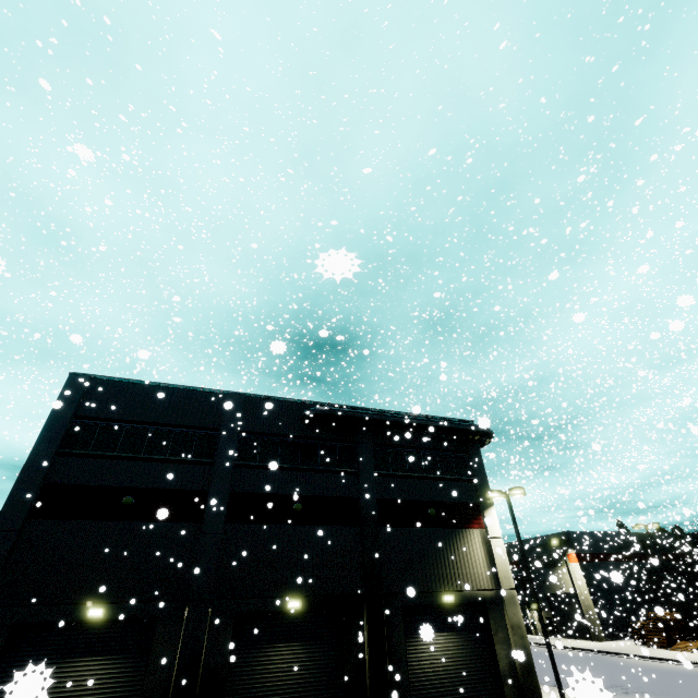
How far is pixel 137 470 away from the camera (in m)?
17.1

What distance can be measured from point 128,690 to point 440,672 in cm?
1340

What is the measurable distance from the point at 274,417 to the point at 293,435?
1.62m

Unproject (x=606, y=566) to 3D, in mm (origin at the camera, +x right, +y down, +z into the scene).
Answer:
(32357, 27295, 43781)

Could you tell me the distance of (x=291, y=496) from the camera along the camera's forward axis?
18.6 meters

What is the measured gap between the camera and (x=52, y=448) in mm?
16312

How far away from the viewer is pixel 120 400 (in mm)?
18641

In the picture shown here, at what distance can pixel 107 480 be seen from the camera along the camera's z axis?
16.5 m

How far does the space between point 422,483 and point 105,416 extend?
1809 centimetres

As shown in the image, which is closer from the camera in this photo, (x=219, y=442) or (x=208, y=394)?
(x=219, y=442)

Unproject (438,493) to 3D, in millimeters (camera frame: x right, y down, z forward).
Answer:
(5527, 8876, 21438)

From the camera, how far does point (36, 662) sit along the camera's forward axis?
42.4 feet

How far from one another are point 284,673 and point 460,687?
854 centimetres

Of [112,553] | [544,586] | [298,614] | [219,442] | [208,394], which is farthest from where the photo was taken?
[544,586]

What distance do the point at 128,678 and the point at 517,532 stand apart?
19.8m

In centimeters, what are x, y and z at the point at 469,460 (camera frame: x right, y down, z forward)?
(809, 751, 2344)

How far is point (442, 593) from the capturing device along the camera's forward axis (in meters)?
18.3

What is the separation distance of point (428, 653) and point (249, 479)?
1215 centimetres

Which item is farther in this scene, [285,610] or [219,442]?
[219,442]

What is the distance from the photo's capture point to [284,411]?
21.2 meters

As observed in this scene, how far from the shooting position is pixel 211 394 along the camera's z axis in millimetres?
20406

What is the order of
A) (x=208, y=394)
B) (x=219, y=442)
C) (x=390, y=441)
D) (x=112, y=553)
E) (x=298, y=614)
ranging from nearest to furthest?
(x=112, y=553)
(x=298, y=614)
(x=219, y=442)
(x=208, y=394)
(x=390, y=441)
